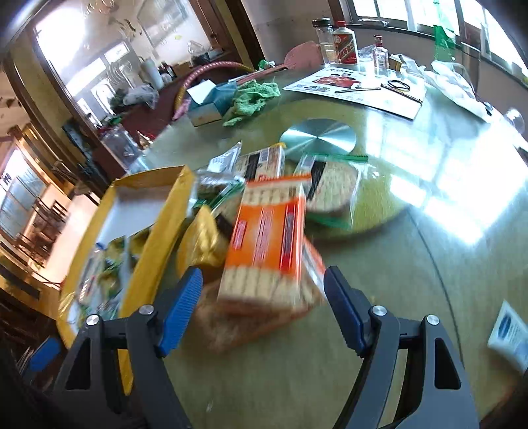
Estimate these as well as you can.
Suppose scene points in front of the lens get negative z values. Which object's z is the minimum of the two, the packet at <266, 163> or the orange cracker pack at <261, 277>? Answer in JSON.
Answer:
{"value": "the packet"}
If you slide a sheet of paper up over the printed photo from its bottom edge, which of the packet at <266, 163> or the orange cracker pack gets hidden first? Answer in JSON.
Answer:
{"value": "the orange cracker pack"}
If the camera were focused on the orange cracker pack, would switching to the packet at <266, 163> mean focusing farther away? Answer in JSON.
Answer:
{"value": "yes"}
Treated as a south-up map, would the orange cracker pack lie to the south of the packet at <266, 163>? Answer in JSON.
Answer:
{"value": "no"}
